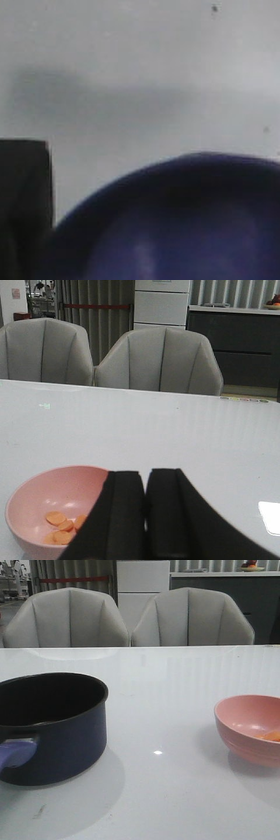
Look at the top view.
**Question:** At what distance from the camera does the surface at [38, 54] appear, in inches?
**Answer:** About 6.1 inches.

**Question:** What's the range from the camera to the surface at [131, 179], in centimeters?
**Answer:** About 10.8 centimeters.

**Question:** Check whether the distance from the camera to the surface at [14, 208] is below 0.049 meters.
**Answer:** No.

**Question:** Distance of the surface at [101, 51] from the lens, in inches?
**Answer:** About 6.0 inches.

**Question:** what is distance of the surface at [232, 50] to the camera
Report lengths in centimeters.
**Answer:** About 15.1 centimeters.

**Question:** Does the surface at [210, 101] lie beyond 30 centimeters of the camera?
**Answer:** No.

